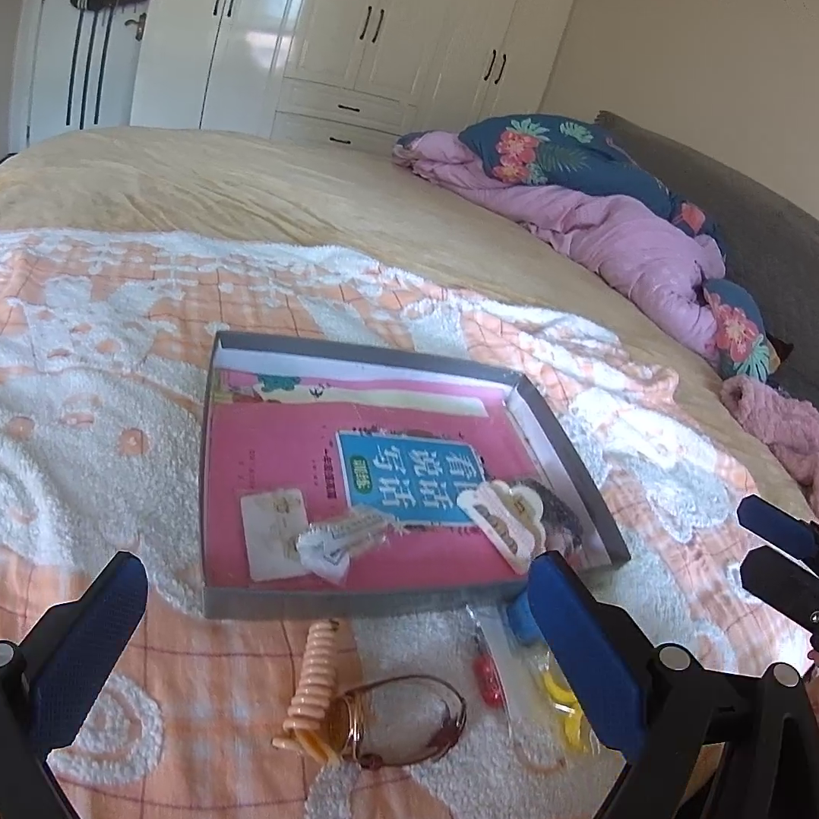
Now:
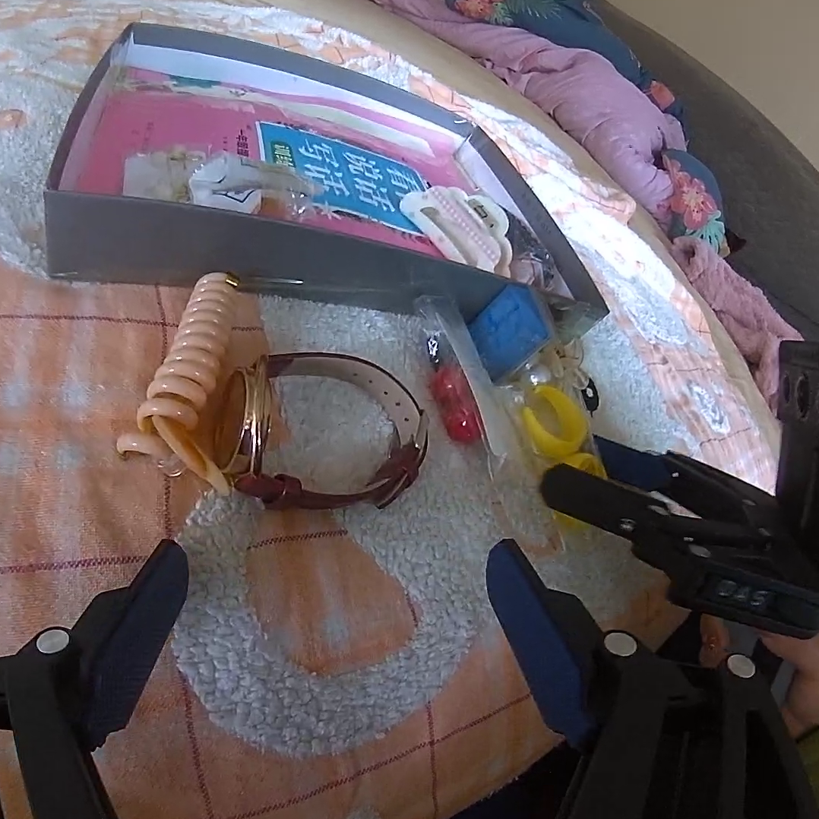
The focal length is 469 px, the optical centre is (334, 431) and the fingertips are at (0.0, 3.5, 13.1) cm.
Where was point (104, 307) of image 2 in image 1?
[248, 645]
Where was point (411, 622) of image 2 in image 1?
out of view
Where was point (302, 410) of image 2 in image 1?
[384, 704]
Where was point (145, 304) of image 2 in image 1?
[276, 639]
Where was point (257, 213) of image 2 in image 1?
[348, 578]
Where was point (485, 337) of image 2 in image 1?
[521, 616]
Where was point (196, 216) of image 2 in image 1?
[309, 596]
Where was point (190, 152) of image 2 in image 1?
[289, 493]
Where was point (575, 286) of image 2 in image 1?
[605, 537]
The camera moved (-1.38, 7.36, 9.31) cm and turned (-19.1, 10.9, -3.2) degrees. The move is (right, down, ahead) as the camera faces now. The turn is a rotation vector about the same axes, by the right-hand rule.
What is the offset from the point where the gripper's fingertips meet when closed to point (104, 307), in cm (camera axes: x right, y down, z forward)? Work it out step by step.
Same point in image 1: (248, 645)
Lens distortion: too large to triangulate
Depth ~ 14.4 cm
Right of the camera ~ -7.9 cm
Down from the camera ~ -4.3 cm
Offset = (right, down, depth) - fingertips = (-7.9, -4.3, 14.4) - (0.0, 3.5, 13.1) = (-7.9, -7.8, 1.3) cm
Would the fingertips close on that exact spot? no
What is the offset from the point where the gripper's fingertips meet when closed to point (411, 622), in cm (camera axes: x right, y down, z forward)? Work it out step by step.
Same point in image 1: out of view, so can't triangulate
Depth ~ 14.0 cm
Right of the camera ~ 2.5 cm
Down from the camera ~ 6.1 cm
Offset = (right, down, depth) - fingertips = (2.5, 6.1, 14.0) - (0.0, 3.5, 13.1) = (2.5, 2.6, 0.9) cm
Would the fingertips close on that exact spot? no
